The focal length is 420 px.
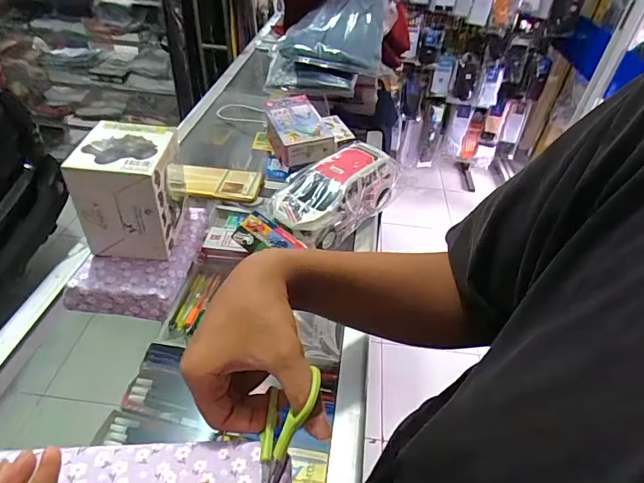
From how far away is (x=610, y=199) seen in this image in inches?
9.33

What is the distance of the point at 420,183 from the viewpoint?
2.475m

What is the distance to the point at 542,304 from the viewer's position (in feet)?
0.901

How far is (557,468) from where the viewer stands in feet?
0.752

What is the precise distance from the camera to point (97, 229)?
0.436 metres

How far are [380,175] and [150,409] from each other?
45.3cm

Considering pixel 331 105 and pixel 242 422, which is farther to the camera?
pixel 331 105

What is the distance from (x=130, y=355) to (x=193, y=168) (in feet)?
1.569

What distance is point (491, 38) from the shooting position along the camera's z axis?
203.7cm

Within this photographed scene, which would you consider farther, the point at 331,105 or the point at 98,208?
the point at 331,105

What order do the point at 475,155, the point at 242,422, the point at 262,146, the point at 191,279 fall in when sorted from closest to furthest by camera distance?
the point at 242,422, the point at 191,279, the point at 262,146, the point at 475,155

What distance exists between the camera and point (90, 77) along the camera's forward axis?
6.409ft

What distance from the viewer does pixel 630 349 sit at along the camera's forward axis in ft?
0.677

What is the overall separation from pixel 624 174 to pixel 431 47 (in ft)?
7.043

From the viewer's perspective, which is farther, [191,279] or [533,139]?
[533,139]

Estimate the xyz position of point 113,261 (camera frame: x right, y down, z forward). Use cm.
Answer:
(-22.7, 2.1, 45.7)

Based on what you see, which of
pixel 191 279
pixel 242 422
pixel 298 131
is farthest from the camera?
pixel 191 279

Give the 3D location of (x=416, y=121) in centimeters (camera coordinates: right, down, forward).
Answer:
(51.8, -65.9, 229.8)

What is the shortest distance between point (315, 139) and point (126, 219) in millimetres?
310

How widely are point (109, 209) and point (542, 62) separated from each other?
228.4 centimetres

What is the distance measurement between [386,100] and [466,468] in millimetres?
706

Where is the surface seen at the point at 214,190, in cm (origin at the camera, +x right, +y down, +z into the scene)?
(-15.8, -7.4, 61.7)

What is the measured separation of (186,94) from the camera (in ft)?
5.973
